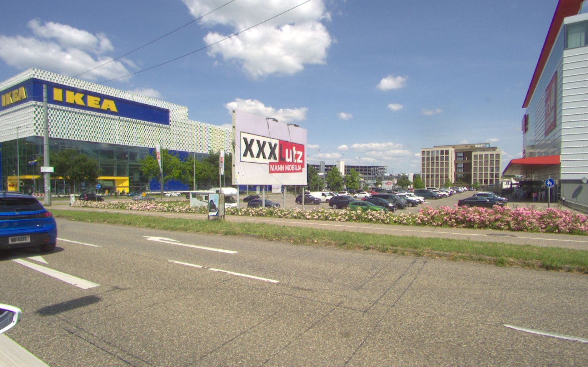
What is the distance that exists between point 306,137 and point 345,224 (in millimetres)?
13211

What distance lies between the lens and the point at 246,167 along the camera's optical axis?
733 inches

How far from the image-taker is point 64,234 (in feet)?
23.7

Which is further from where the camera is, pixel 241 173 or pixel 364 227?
pixel 241 173

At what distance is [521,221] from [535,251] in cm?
392

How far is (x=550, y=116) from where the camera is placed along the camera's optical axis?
50899 millimetres

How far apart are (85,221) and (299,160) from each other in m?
14.0

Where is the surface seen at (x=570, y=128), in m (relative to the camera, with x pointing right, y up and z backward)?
(37.56, 7.23, -42.03)

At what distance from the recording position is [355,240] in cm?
846

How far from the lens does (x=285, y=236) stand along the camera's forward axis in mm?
9497

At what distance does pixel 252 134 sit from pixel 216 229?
30.3 feet

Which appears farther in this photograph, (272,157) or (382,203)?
(382,203)

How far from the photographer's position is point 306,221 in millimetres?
13923

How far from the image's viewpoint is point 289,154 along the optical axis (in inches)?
883

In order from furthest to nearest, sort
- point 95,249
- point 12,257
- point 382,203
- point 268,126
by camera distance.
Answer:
point 382,203 > point 268,126 > point 95,249 > point 12,257

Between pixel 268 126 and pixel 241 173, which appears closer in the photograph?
pixel 241 173

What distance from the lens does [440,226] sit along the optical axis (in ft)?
38.7

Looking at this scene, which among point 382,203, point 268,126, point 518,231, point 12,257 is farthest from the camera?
point 382,203

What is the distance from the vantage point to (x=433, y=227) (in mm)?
11726

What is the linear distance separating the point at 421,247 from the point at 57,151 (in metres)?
91.1

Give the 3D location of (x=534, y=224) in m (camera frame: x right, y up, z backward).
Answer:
(8.12, -1.34, -10.37)

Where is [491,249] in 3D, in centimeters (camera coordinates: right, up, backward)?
(454, -146, -704)

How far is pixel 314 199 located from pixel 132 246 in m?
43.7
